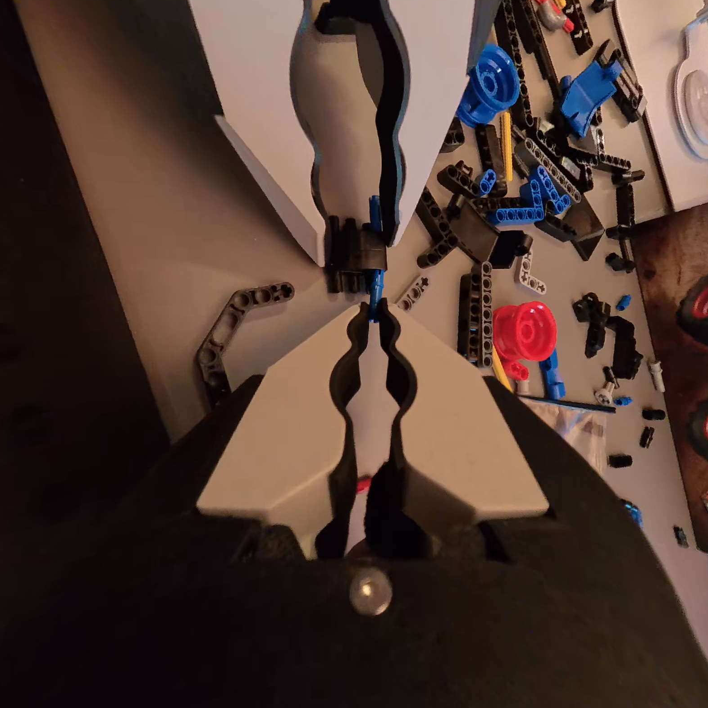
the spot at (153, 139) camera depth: 128 mm
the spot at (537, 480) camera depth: 68 mm
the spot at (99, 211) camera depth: 122 mm
